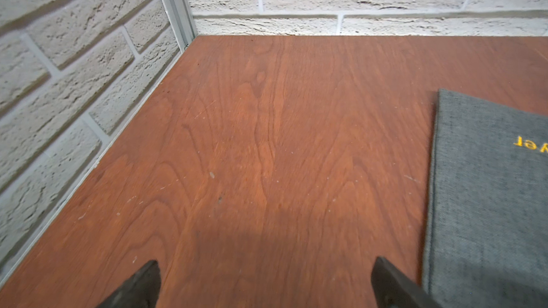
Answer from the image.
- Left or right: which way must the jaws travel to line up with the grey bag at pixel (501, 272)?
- Right
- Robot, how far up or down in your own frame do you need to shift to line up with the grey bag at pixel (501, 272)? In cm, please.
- 4 cm down
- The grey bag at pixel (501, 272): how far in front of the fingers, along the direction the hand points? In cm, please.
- 3 cm
